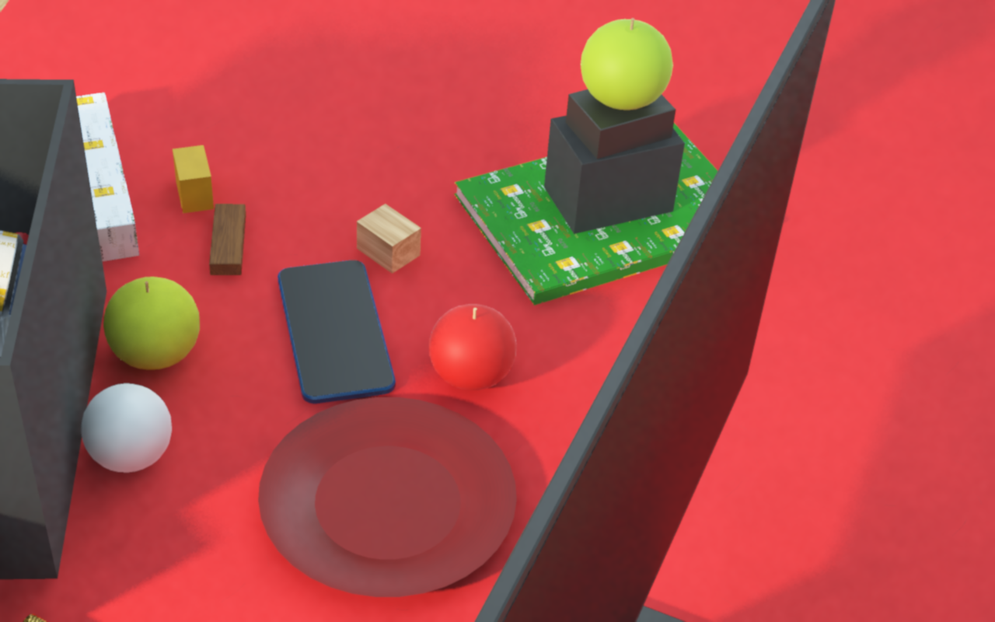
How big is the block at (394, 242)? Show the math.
Real size: about 5.9 cm
Edge pixels: (360, 218), (416, 257)
Apparent size = sqrt((416 - 360)^2 + (257 - 218)^2) = 68 px
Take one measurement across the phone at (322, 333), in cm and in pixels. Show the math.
Real size: about 7.7 cm
Edge pixels: (290, 340), (380, 321)
Apparent size = sqrt((380 - 290)^2 + (340 - 321)^2) = 92 px
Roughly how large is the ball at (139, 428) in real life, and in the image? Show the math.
Real size: about 6.5 cm
Edge pixels: (81, 428), (171, 428)
Apparent size = 171 - 81 = 90 px
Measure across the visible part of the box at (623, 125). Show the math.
Real size: about 9.2 cm
Edge pixels: (566, 122), (671, 129)
Apparent size = sqrt((671 - 566)^2 + (129 - 122)^2) = 105 px
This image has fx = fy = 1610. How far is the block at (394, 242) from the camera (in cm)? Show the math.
Depth = focal length * real size / apparent size = 1610 * 5.9 / 68 = 139.7 cm
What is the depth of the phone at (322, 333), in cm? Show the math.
Depth = focal length * real size / apparent size = 1610 * 7.7 / 92 = 134.8 cm
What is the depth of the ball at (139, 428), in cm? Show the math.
Depth = focal length * real size / apparent size = 1610 * 6.5 / 90 = 116.3 cm
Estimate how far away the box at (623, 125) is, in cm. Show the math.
Depth = focal length * real size / apparent size = 1610 * 9.2 / 105 = 141.1 cm
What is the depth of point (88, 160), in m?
1.433
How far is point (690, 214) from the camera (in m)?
1.461
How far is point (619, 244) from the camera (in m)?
1.426
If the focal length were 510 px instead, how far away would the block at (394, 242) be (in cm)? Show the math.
Depth = focal length * real size / apparent size = 510 * 5.9 / 68 = 44.2 cm
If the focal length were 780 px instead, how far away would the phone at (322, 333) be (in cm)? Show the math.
Depth = focal length * real size / apparent size = 780 * 7.7 / 92 = 65.3 cm
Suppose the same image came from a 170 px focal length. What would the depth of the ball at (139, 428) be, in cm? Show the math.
Depth = focal length * real size / apparent size = 170 * 6.5 / 90 = 12.3 cm
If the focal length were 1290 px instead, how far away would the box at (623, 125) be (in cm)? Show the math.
Depth = focal length * real size / apparent size = 1290 * 9.2 / 105 = 113.0 cm
